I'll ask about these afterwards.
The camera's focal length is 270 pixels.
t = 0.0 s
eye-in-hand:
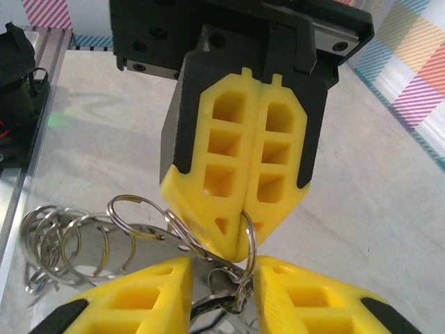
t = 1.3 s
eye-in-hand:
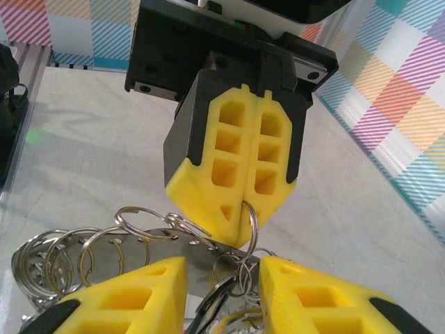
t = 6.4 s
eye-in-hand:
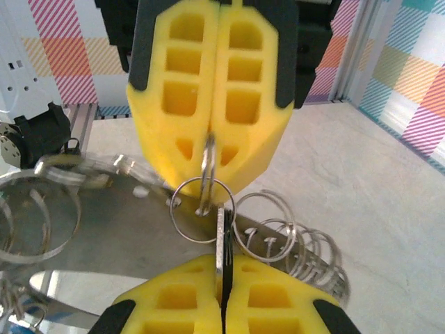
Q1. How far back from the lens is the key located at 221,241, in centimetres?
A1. Depth: 7.5 centimetres.

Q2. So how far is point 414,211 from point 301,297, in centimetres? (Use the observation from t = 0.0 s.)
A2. I'd say 48.0 centimetres.

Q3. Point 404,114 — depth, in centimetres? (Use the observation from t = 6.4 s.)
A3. Roughly 67.0 centimetres.

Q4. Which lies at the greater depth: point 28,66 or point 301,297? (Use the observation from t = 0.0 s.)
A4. Point 28,66 is the farther one.

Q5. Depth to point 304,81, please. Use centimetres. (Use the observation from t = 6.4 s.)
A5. Maybe 13.6 centimetres.

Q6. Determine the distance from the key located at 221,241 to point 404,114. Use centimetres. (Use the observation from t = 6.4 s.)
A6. Roughly 76.6 centimetres.

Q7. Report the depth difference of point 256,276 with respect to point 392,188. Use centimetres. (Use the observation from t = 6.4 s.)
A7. Around -43.9 centimetres, I think.

